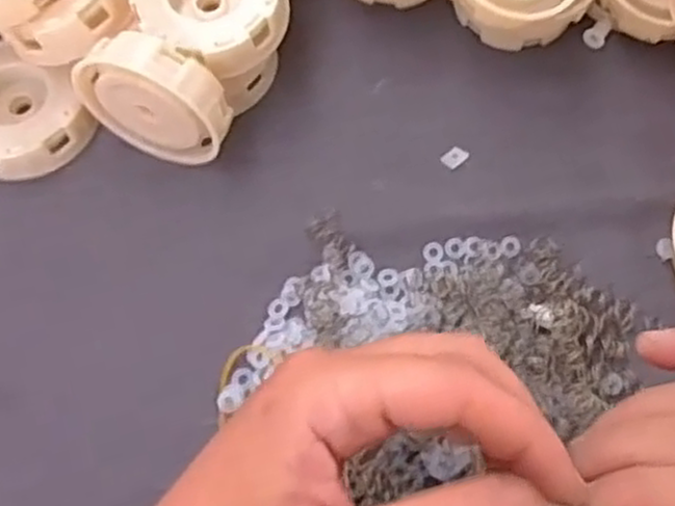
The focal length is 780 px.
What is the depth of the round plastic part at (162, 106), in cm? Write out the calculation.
Edges: (77, 64), (223, 142)
True size ≈ 7.3 cm
Size in the image = √((223 − 77)² + (142 − 64)²) = 166 px
Distance from the camera = focal length × true size ÷ size in the image = 780 × 7.3 ÷ 166 = 34.3 cm
